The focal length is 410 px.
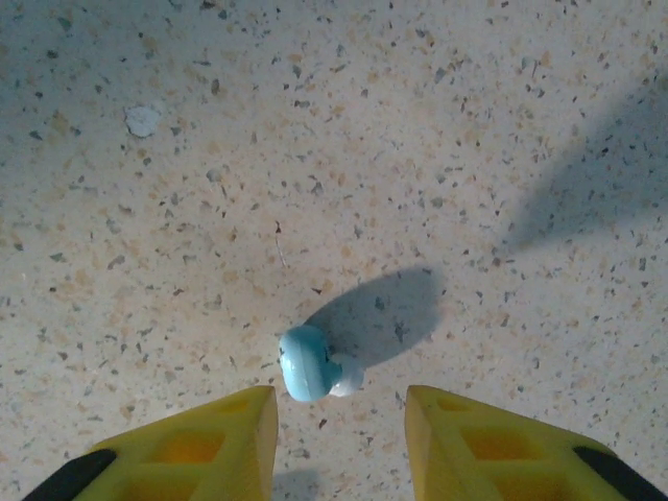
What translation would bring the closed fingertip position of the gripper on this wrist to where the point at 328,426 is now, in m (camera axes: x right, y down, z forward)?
(-0.004, 0.020, 0.037)

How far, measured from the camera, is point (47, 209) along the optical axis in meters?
0.100

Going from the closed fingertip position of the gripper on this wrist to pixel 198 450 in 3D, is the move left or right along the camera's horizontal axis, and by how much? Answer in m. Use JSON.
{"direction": "left", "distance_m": 0.026}

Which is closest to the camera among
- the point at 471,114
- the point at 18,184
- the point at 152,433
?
the point at 152,433

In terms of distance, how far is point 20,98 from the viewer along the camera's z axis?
94 mm

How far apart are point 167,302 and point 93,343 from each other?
0.022 m

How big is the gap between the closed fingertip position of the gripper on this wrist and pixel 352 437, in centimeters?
4.7

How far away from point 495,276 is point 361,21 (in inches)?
3.36

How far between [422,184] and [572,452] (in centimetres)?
7.8

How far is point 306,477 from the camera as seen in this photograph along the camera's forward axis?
0.432ft

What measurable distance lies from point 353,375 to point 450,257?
47 millimetres

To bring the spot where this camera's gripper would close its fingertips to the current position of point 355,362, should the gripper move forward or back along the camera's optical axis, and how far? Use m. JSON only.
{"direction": "forward", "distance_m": 0.032}

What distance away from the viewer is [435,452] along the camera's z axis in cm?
6.8

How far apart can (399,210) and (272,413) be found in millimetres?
66

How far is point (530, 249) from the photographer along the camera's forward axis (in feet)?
0.435

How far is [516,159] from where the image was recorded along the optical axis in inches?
4.92

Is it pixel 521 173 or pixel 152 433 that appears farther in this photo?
pixel 521 173

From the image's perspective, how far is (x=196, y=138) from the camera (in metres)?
0.104

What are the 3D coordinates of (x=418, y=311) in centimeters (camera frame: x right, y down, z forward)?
(2.6, 1.8, 12.8)

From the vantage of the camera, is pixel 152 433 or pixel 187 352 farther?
pixel 187 352

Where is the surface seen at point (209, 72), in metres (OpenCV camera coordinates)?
(-0.032, -0.046, 0.102)

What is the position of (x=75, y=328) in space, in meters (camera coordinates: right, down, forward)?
(-0.069, 0.020, 0.107)

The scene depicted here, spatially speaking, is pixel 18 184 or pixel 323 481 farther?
pixel 323 481

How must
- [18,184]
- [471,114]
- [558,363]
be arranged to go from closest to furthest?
[18,184], [471,114], [558,363]

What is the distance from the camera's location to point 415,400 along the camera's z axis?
0.082 meters

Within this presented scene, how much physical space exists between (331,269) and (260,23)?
0.067m

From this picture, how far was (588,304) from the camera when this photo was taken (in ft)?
0.466
